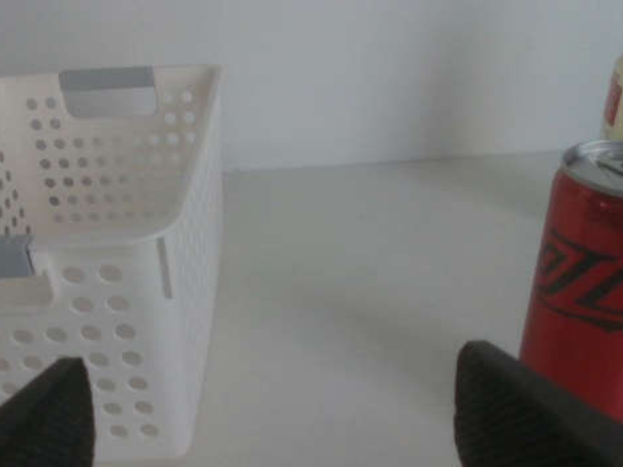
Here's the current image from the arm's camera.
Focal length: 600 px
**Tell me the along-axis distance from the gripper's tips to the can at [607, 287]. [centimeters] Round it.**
9 cm

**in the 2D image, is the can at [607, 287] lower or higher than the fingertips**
Higher

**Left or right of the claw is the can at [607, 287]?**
Right

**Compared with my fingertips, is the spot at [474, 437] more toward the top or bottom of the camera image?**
Bottom

